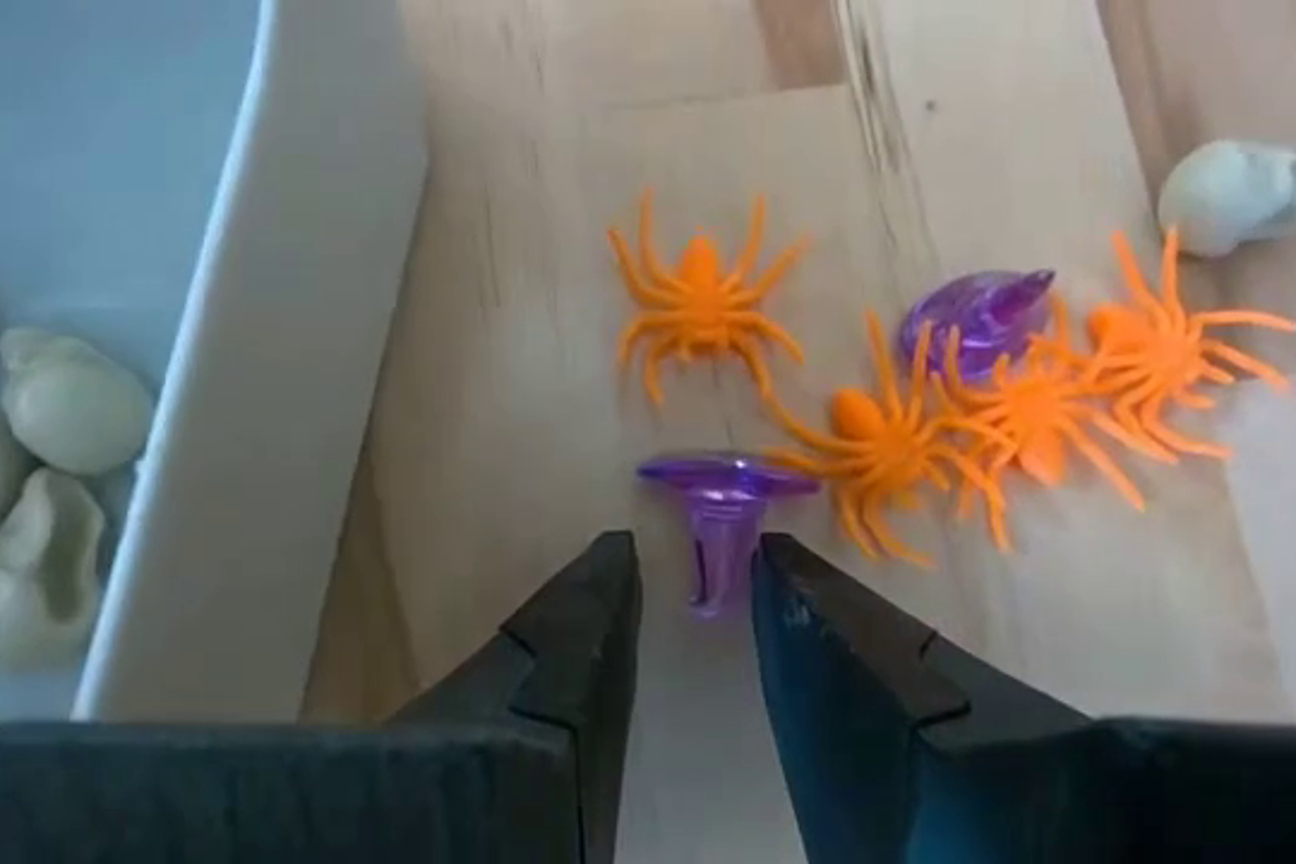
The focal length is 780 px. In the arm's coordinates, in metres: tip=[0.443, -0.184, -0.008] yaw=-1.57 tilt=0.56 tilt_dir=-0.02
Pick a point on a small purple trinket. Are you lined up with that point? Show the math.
Small purple trinket: pixel (992, 301)
Where the gripper would land: (703, 573)
Gap right in the picture ≈ 0.043 m
Gap up in the picture ≈ 0.040 m
Picture right, in the arm's axes = (cos(yaw), sin(yaw)) = (cos(-1.57), sin(-1.57)) = (0.001, -1.000)
Picture up, in the arm's axes = (-sin(yaw), cos(yaw)) = (1.000, 0.001)
Move = gap right * picture right + gap up * picture up = 0.043 * (0.001, -1.000) + 0.040 * (1.000, 0.001) = (0.040, -0.043) m
New position = tip + move = (0.443, -0.184) + (0.040, -0.043) = (0.483, -0.227) m
Length of the move = sqrt(0.040^2 + (-0.043)^2) = 0.059 m
Lined up (within 0.02 m)? 0.059 >= 0.02, so no
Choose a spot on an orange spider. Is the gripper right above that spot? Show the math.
Orange spider: pixel (704, 320)
Where the gripper would land: (703, 573)
Gap right in the picture ≈ 0.000 m
Gap up in the picture ≈ 0.037 m
Picture right, in the arm's axes = (cos(yaw), sin(yaw)) = (cos(-1.57), sin(-1.57)) = (0.001, -1.000)
Picture up, in the arm's axes = (-sin(yaw), cos(yaw)) = (1.000, 0.001)
Move = gap right * picture right + gap up * picture up = 0.000 * (0.001, -1.000) + 0.037 * (1.000, 0.001) = (0.037, 0.000) m
New position = tip + move = (0.443, -0.184) + (0.037, 0.000) = (0.480, -0.184) m
Length of the move = sqrt(0.037^2 + 0.000^2) = 0.037 m
Lined up (within 0.02 m)? 0.037 >= 0.02, so no
